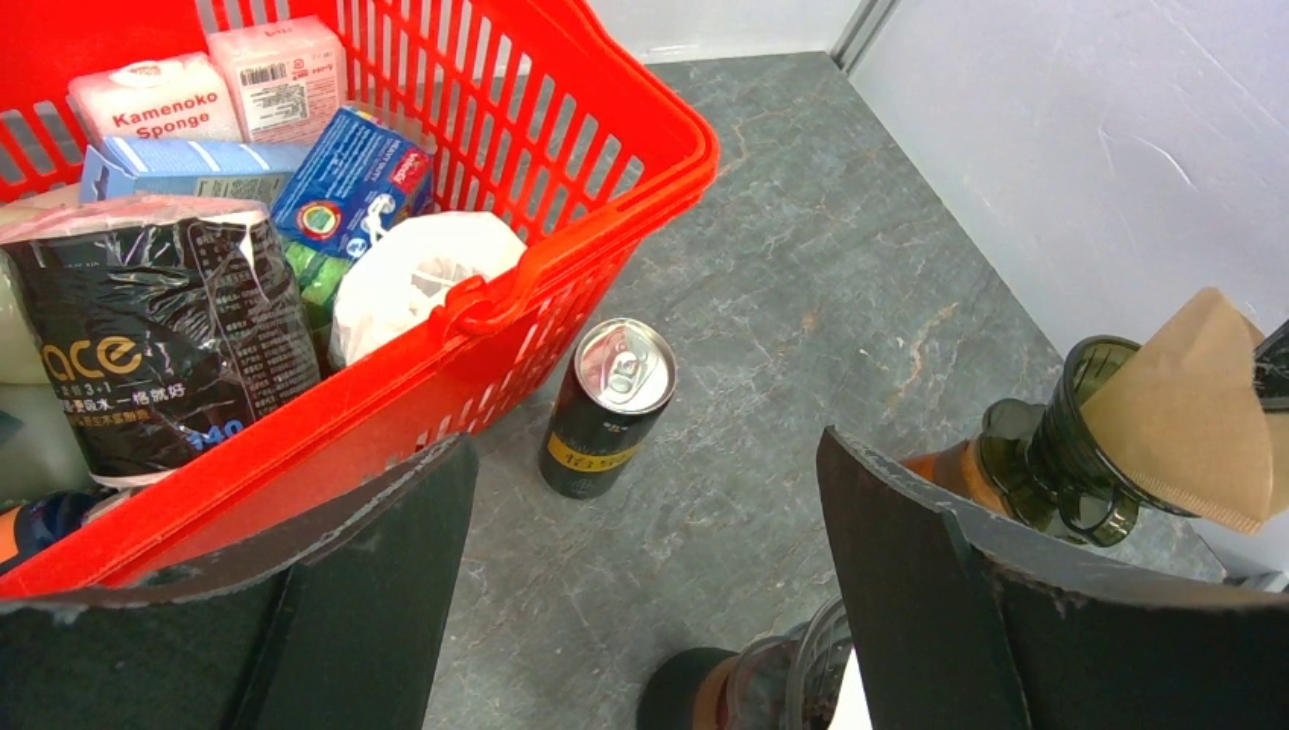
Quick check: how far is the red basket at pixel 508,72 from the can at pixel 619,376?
Approximately 17.0 cm
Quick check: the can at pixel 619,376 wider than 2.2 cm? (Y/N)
Y
